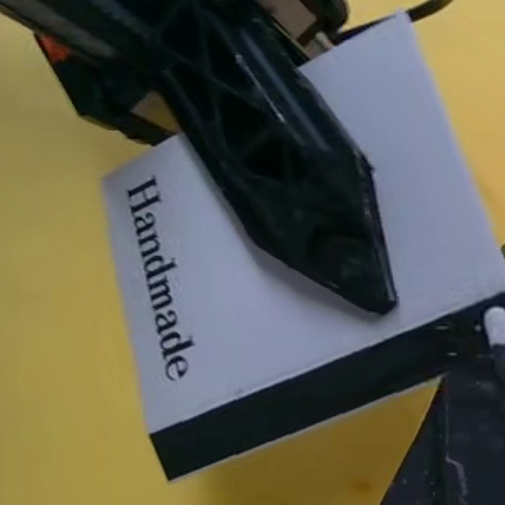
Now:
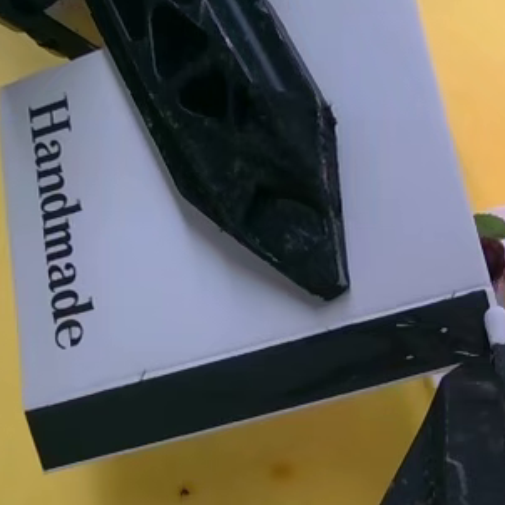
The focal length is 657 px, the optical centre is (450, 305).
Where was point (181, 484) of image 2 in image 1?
[283, 504]
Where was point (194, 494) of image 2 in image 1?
out of view
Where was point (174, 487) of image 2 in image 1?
out of view
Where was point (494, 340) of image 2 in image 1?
on the gripper
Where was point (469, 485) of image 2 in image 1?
on the gripper
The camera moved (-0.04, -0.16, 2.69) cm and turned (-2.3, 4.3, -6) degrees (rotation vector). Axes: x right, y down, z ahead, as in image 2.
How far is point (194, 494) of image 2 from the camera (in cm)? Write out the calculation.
Match in image 1: out of view, so can't triangulate
Estimated depth ~ 17.0 cm
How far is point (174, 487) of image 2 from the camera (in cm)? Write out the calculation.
Match in image 1: out of view, so can't triangulate
Estimated depth ~ 16.9 cm
